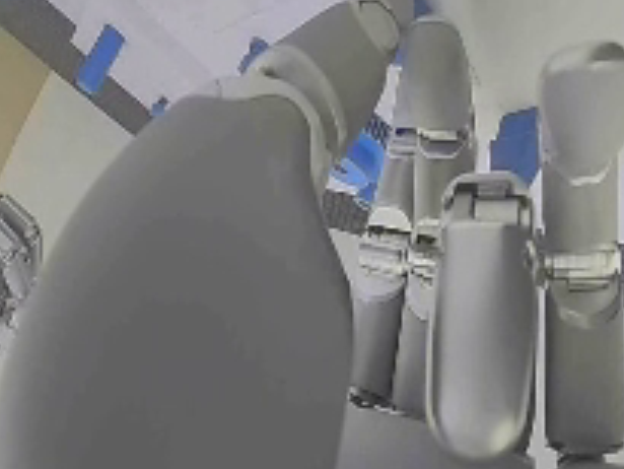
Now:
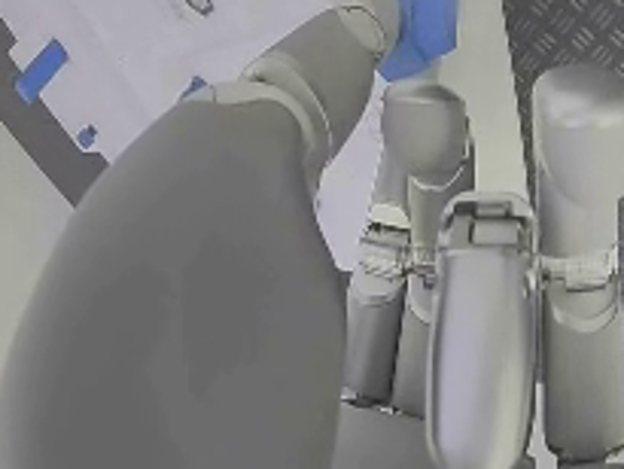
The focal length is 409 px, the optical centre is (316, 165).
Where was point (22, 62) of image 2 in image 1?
[85, 48]
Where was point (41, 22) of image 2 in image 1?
[91, 10]
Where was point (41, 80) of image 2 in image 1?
[105, 63]
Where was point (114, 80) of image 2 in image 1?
[174, 53]
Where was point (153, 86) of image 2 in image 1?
[214, 53]
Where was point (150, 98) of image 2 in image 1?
[214, 65]
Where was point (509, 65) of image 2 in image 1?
out of view
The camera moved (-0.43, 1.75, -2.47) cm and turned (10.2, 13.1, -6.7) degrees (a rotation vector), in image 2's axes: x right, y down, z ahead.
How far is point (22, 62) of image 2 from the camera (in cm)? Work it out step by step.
Same point in image 1: (85, 48)
Lens distortion: too large to triangulate
Depth by eye ≈ 29.4 cm
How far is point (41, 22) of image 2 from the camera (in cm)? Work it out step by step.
Same point in image 1: (91, 10)
Lens distortion: too large to triangulate
Depth by eye ≈ 23.6 cm
